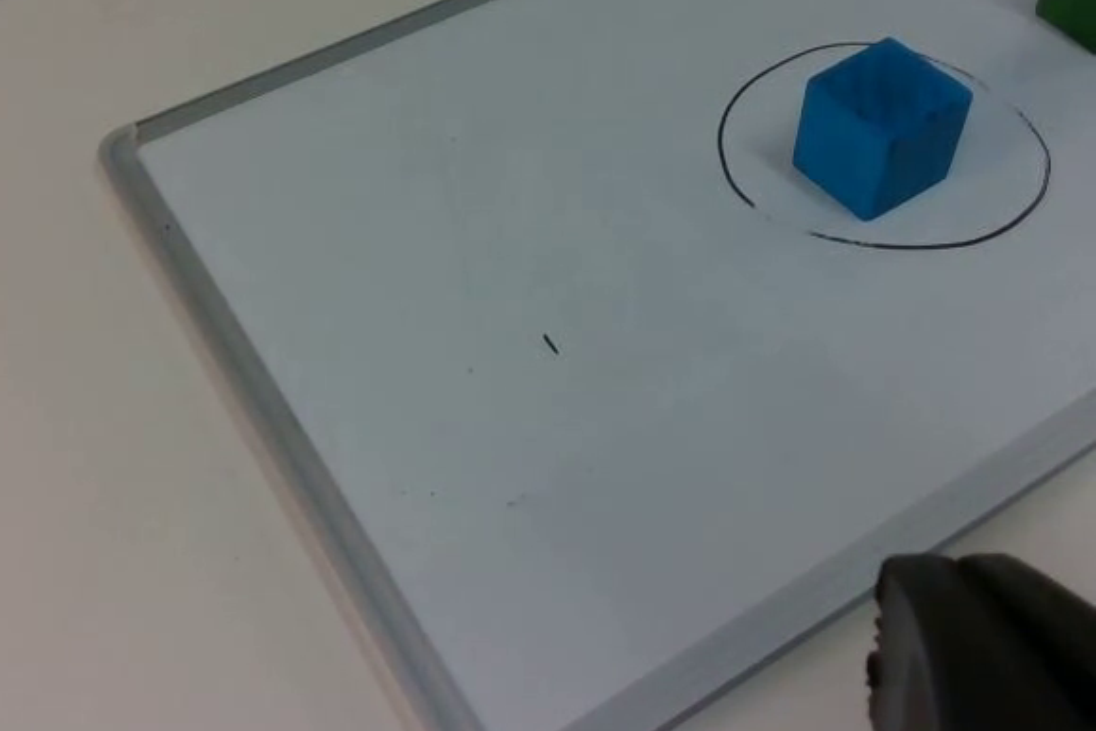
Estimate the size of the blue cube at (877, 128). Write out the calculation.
Actual size ≈ 7.0 cm
Endpoints: (833, 198), (923, 56)
Apparent size = √((923 − 833)² + (198 − 56)²) = 168 px
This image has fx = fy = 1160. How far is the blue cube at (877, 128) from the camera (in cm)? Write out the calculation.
Depth = focal length × actual size / apparent size = 1160 × 7.0 / 168 = 48.3 cm
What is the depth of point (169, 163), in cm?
57.8
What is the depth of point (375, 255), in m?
0.53
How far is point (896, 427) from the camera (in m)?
0.45
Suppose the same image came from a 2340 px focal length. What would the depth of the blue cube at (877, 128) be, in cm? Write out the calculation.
Depth = focal length × actual size / apparent size = 2340 × 7.0 / 168 = 97.5 cm
